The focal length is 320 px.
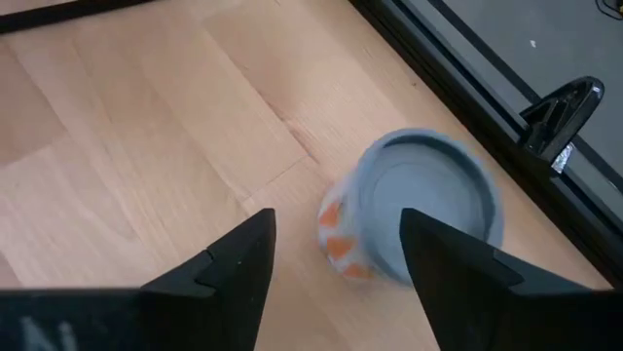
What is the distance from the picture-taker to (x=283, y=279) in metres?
0.16

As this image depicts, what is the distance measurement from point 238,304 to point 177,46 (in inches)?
6.74

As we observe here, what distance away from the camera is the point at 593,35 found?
1224 mm

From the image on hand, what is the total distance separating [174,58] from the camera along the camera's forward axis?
0.19m

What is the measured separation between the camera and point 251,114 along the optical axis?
184mm

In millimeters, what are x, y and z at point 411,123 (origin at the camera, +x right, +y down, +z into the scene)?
(65, -32, 204)

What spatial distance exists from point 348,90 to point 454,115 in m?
0.07

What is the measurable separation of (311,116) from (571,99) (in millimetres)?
166

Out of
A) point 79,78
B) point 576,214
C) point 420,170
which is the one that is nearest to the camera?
point 420,170

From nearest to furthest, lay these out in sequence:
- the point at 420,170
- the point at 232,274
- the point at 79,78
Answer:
the point at 232,274
the point at 420,170
the point at 79,78

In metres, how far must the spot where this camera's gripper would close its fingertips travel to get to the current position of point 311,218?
0.06

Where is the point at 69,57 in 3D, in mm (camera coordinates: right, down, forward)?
(-132, -64, 173)

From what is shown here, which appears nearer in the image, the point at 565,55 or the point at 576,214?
the point at 576,214

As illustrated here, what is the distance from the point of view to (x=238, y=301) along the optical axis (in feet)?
0.23

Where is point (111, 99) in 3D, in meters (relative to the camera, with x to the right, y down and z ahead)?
(-0.107, -0.040, 0.170)

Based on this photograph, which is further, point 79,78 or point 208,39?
point 208,39

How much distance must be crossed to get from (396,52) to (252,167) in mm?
133

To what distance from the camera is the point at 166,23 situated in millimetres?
193

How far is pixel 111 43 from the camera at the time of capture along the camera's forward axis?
18.1 cm

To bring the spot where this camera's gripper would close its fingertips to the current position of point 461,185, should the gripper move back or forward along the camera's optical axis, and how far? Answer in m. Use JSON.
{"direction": "forward", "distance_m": 0.023}

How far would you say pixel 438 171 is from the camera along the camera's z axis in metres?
0.13

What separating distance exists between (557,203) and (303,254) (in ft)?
0.53

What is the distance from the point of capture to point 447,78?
0.21 m

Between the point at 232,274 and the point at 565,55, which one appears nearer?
the point at 232,274

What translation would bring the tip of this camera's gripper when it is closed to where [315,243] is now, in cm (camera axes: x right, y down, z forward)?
(-0.7, 1.8, 5.8)

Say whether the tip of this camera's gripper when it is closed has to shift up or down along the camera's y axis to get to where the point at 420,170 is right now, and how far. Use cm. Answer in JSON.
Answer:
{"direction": "up", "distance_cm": 2.0}

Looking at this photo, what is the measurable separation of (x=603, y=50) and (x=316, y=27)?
153.3 cm
